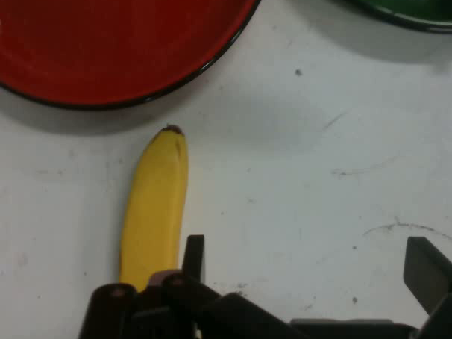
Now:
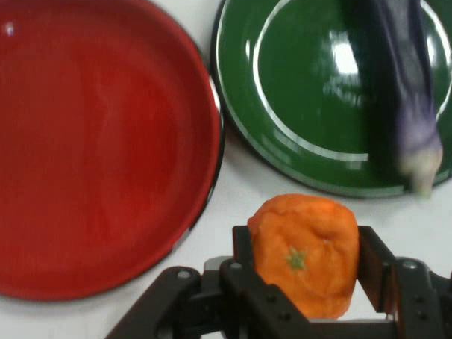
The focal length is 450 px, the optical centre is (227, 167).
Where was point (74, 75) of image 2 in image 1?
out of view
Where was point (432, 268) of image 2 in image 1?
out of view
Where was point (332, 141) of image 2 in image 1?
out of view
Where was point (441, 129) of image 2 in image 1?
out of view
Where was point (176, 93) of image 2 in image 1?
out of view
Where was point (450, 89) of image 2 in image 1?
out of view
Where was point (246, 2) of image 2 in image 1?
out of view
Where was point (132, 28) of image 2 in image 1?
out of view
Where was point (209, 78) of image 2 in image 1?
out of view
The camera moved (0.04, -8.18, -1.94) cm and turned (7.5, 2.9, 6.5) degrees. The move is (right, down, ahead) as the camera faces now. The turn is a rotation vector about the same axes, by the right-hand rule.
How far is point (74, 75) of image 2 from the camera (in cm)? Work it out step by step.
Match in image 1: out of view, so can't triangulate
Depth ≈ 35.9 cm
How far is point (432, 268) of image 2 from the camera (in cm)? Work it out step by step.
Match in image 1: out of view, so can't triangulate
Depth ≈ 33.8 cm
